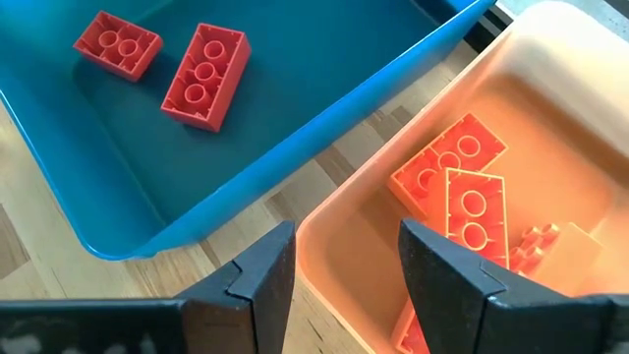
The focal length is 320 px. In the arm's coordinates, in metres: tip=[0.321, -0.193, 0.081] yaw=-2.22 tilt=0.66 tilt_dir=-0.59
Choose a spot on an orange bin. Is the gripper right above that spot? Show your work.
Orange bin: at (550, 118)
Where the gripper would land: (343, 253)
Offset right in the picture ≈ 0.139 m
Offset up in the picture ≈ 0.085 m
Picture right, in the arm's axes = (cos(yaw), sin(yaw)) = (cos(-2.22), sin(-2.22)) = (-0.605, -0.797)
Picture up, in the arm's axes = (-sin(yaw), cos(yaw)) = (0.797, -0.605)
Move = offset right × picture right + offset up × picture up = 0.139 × (-0.605, -0.797) + 0.085 × (0.797, -0.605) = (-0.016, -0.162) m
New position = tip + move = (0.321, -0.193) + (-0.016, -0.162) = (0.305, -0.355) m
Length of the move = √((-0.016)² + (-0.162)²) = 0.163 m
Lined up (within 0.02 m)? 0.163 ≥ 0.02, so no
